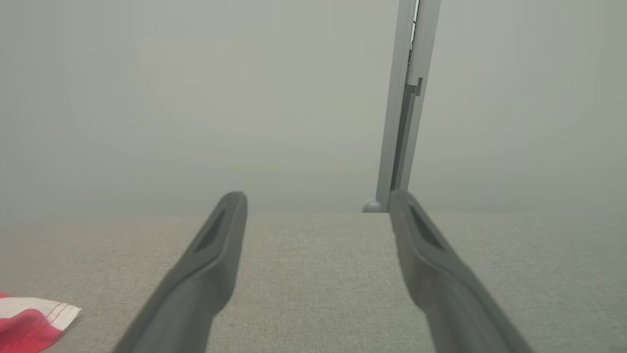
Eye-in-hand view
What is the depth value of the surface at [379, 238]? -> Estimated at 0.40 m.
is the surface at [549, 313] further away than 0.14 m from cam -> yes
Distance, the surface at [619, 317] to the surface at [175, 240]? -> I get 0.42 m.
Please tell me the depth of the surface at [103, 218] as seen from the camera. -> Around 0.44 m.
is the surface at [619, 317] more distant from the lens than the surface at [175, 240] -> no
